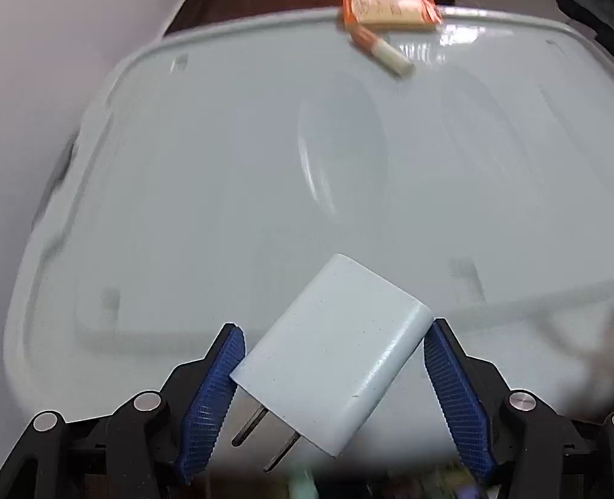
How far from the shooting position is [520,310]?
0.607 feet

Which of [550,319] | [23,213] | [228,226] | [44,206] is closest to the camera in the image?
[550,319]

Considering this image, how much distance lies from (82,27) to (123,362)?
2.505 ft

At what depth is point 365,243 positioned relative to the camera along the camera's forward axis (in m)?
0.220

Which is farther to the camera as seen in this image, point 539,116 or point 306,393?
point 539,116

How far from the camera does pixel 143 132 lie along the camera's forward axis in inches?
11.81

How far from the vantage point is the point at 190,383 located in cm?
8.5

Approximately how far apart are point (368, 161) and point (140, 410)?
0.730 ft

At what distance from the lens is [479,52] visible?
1.052 feet

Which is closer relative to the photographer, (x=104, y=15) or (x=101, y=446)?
(x=101, y=446)

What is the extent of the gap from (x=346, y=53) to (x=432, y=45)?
3.63 inches

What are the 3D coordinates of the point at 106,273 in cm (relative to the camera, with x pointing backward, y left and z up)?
(-22.7, 13.7, -1.7)

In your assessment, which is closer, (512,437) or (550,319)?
(512,437)

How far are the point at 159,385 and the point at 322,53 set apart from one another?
32.2cm

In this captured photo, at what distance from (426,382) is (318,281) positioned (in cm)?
10.3

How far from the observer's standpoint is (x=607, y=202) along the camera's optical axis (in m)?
0.214

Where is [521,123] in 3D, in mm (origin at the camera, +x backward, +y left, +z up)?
(-264, -180, 106)

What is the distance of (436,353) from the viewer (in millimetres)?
100

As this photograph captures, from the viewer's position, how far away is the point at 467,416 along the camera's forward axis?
7.4cm

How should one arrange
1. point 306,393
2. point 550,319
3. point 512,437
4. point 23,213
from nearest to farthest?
1. point 512,437
2. point 306,393
3. point 550,319
4. point 23,213

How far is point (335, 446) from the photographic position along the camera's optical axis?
8.4cm

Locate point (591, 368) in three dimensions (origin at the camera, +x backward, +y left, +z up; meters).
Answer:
(-0.157, -0.159, -0.070)

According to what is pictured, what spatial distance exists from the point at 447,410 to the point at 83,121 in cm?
39.2
